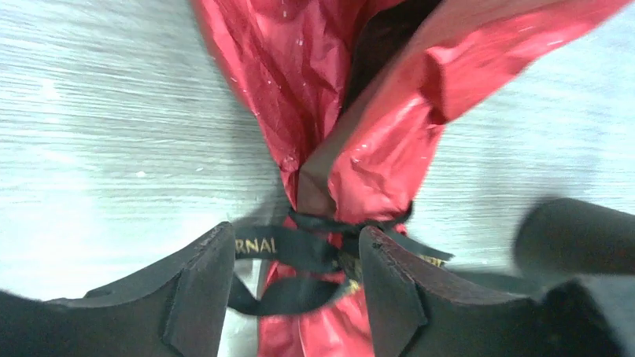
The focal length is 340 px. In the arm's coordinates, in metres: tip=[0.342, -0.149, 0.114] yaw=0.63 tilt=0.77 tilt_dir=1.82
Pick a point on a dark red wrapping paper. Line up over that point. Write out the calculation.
Dark red wrapping paper: at (281, 42)
Where the gripper would land: (250, 193)
Error right in the picture ≈ 0.017 m
Error up in the picture ≈ 0.099 m
Picture right, in the arm's axes = (cos(yaw), sin(yaw)) = (cos(0.63), sin(0.63)) = (0.808, 0.589)
Picture up, in the arm's axes = (-sin(yaw), cos(yaw)) = (-0.589, 0.808)
Move = error right × picture right + error up × picture up = 0.017 × (0.808, 0.589) + 0.099 × (-0.589, 0.808) = (-0.045, 0.090) m
New position = tip + move = (0.342, -0.149) + (-0.045, 0.090) = (0.297, -0.059) m
Distance to move = √((-0.045)² + 0.090²) = 0.101 m
Lined up already (within 0.02 m)? 0.101 ≥ 0.02, so no
